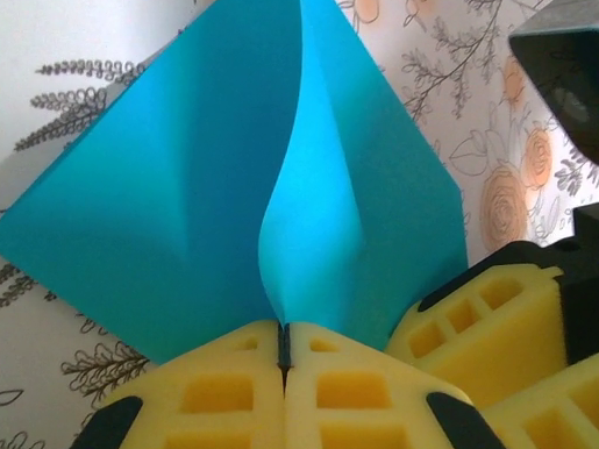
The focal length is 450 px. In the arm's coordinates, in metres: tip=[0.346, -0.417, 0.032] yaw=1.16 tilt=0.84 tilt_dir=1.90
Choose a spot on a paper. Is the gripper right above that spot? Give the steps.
Paper: pixel (140, 227)
Going straight down, the gripper lands at: (250, 332)
Offset right in the image ≈ -0.029 m
Offset up in the image ≈ 0.026 m
Image right, in the arm's axes = (cos(yaw), sin(yaw)) = (cos(1.16), sin(1.16)) = (0.399, 0.917)
Image up, in the arm's axes = (-sin(yaw), cos(yaw)) = (-0.917, 0.399)
Move = offset right × image right + offset up × image up = -0.029 × (0.399, 0.917) + 0.026 × (-0.917, 0.399) = (-0.035, -0.016) m
Target = tip + move = (0.346, -0.417) + (-0.035, -0.016) = (0.311, -0.433) m
Length of the move = √((-0.035)² + (-0.016)²) = 0.038 m
Lined up (within 0.02 m)? 0.038 ≥ 0.02, so no
